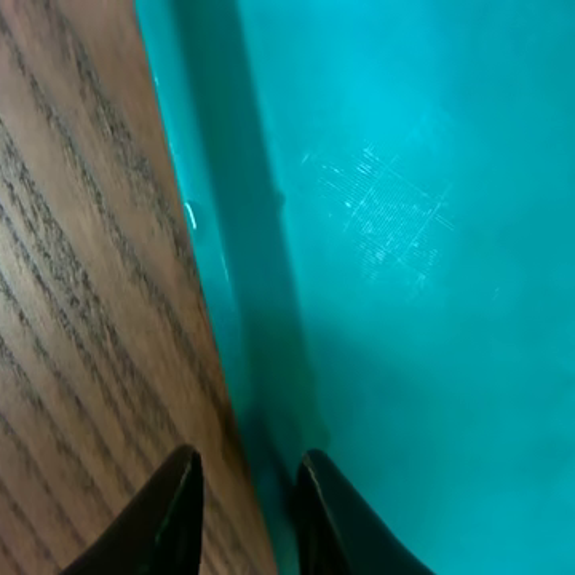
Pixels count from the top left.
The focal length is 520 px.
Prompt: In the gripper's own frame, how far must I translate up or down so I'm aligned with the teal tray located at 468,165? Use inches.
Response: Up: 2.0 in

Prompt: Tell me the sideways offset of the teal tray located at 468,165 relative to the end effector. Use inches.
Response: Right: 1.6 in

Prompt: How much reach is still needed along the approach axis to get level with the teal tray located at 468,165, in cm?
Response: 2.4 cm

